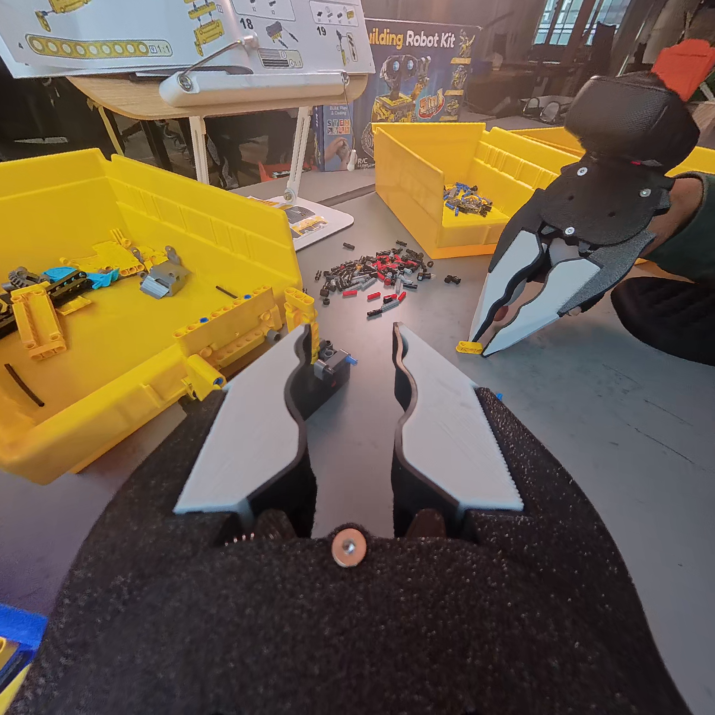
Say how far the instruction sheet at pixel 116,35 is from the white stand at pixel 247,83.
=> 4 in.
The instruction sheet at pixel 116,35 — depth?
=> 9 in.
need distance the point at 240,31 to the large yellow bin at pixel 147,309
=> 11 in.
